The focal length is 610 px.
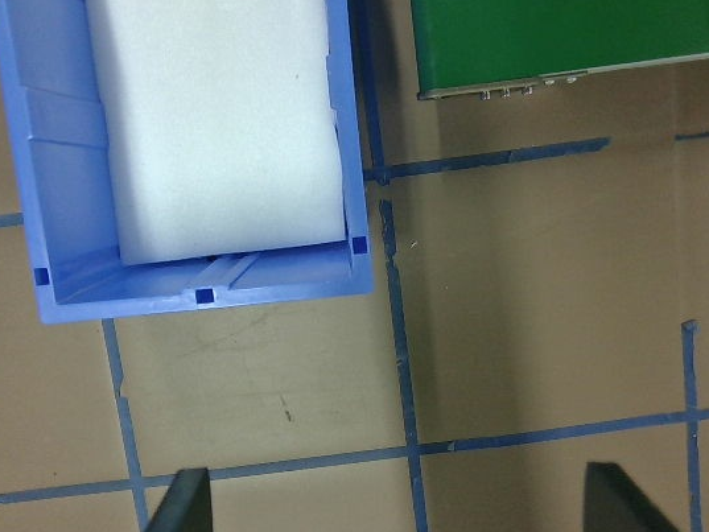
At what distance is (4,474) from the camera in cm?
53.7

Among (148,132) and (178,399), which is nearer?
(148,132)

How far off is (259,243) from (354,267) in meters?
0.12

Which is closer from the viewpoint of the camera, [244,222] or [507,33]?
[507,33]

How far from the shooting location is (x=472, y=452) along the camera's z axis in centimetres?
53.2

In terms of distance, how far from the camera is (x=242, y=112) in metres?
0.45

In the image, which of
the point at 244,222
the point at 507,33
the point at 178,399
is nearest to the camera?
the point at 507,33

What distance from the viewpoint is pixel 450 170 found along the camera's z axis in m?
0.49

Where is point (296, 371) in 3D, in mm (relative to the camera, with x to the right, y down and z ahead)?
(-50, 90, 520)

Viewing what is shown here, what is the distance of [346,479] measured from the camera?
536 millimetres

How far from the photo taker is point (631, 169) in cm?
49.2

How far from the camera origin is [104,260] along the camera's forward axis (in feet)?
1.44

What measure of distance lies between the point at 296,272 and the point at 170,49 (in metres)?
0.19

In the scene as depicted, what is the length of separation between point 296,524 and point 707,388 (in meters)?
0.37

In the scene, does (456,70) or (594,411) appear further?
(594,411)

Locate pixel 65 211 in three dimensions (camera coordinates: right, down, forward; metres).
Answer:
(-0.186, -0.035, 0.390)

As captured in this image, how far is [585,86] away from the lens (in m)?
0.48

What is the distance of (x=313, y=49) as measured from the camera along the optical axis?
17.46 inches

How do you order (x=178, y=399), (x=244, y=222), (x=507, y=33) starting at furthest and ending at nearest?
(x=178, y=399) > (x=244, y=222) > (x=507, y=33)

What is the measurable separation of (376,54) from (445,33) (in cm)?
8.3

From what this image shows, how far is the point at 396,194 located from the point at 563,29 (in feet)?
0.56

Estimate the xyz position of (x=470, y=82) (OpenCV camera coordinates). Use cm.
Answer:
(7.8, -12.4, 41.3)

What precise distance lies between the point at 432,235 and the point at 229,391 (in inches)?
8.57
